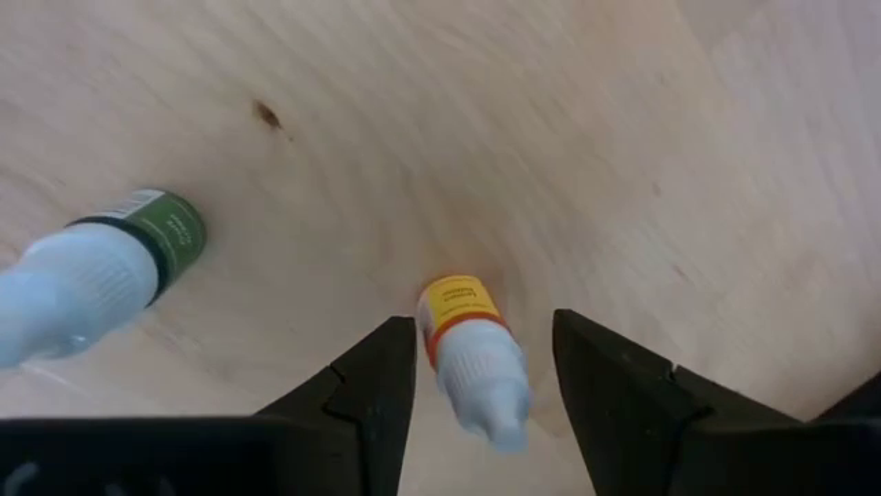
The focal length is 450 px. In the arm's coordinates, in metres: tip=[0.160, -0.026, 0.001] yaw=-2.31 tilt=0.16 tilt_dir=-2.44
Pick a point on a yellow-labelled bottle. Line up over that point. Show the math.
Yellow-labelled bottle: pixel (468, 352)
Spot straight below the gripper: (485, 325)
Offset right in the image ≈ -0.010 m
Offset up in the image ≈ 0.010 m, ignoring height (the point only appears below the landing spot because of the viewpoint)
Image right, in the arm's axes = (cos(yaw), sin(yaw)) = (cos(-2.31), sin(-2.31)) = (-0.674, -0.739)
Image up, in the arm's axes = (-sin(yaw), cos(yaw)) = (0.739, -0.674)
Move = offset right × image right + offset up × image up = -0.010 × (-0.674, -0.739) + 0.010 × (0.739, -0.674) = (0.014, 0.001) m
Target = tip + move = (0.160, -0.026) + (0.014, 0.001) = (0.174, -0.025) m
Length of the move = √(0.014² + 0.001²) = 0.014 m
Already lined up (within 0.02 m)? 0.014 < 0.02, so yes
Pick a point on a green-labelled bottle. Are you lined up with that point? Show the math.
Green-labelled bottle: pixel (103, 269)
Spot straight below the gripper: (485, 325)
Offset right in the image ≈ -0.067 m
Offset up in the image ≈ 0.029 m
Image right, in the arm's axes = (cos(yaw), sin(yaw)) = (cos(-2.31), sin(-2.31)) = (-0.674, -0.739)
Image up, in the arm's axes = (-sin(yaw), cos(yaw)) = (0.739, -0.674)
Move = offset right × image right + offset up × image up = -0.067 × (-0.674, -0.739) + 0.029 × (0.739, -0.674) = (0.067, 0.030) m
Target = tip + move = (0.160, -0.026) + (0.067, 0.030) = (0.227, 0.004) m
Length of the move = √(0.067² + 0.030²) = 0.073 m
Lined up (within 0.02 m)? 0.073 ≥ 0.02, so no
